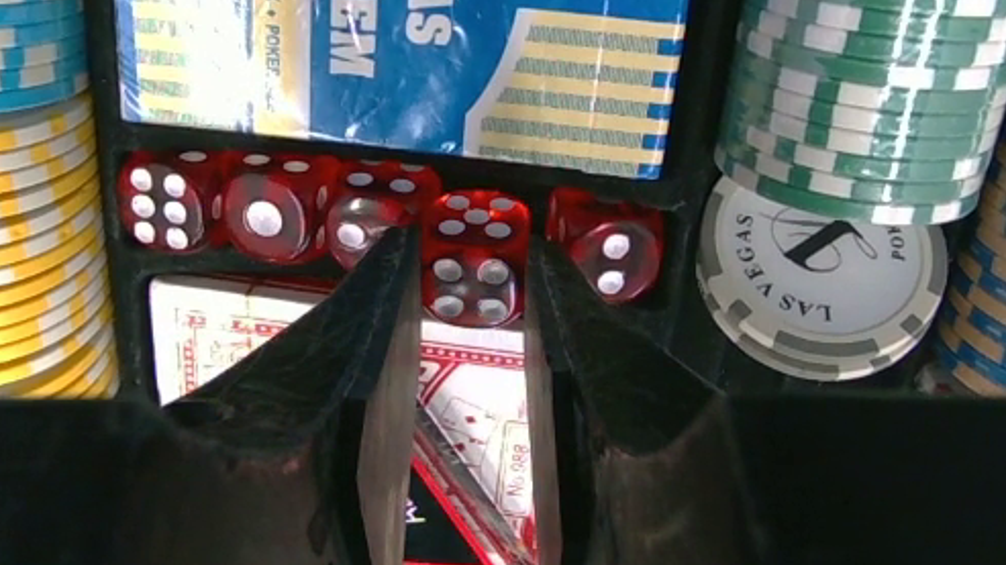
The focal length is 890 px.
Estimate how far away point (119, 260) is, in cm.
16.1
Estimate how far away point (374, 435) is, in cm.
8.4
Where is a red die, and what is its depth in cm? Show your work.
Position in the image: (607, 231)
Edge pixels: (547, 234), (660, 263)
Span in pixels = sqrt((660 - 547)^2 + (263 - 234)^2) = 117 px
Real span: about 2.0 cm
Distance from the camera = focal length * real span / span in pixels = 890 * 2.0 / 117 = 15.2 cm
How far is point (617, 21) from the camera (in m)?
0.135
